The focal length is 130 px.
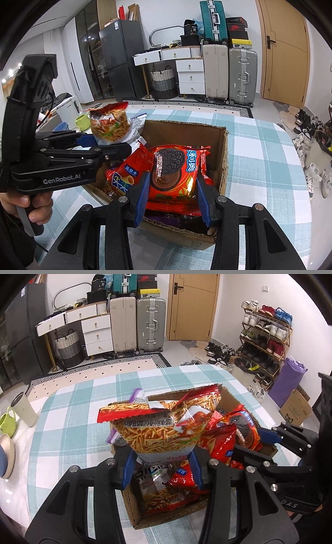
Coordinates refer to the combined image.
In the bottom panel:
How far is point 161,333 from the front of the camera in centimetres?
197.1

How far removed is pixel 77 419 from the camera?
0.35 m

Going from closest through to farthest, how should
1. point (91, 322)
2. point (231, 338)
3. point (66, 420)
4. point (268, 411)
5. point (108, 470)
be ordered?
1. point (108, 470)
2. point (66, 420)
3. point (268, 411)
4. point (91, 322)
5. point (231, 338)

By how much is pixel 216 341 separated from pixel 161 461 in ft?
11.04

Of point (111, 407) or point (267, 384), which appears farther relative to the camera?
point (267, 384)

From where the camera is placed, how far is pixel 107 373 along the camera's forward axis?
164.6 centimetres

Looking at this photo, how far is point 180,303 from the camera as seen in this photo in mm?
2116

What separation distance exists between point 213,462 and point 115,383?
489mm

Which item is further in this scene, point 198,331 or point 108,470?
point 198,331

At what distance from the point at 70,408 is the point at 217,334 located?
3295mm

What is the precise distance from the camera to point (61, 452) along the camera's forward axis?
0.26 metres

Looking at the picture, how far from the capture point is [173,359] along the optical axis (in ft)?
6.70

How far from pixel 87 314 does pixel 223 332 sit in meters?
2.80

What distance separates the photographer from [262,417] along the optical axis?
1.296 ft

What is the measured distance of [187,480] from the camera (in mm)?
140

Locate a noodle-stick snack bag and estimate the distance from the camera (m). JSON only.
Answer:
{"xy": [160, 428], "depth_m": 0.077}

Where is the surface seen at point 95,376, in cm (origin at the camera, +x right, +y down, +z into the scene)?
(-93.6, -38.1, 158.4)

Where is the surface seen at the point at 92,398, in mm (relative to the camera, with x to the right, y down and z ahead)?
(-258, -21, 424)

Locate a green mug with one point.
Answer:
(7, 422)
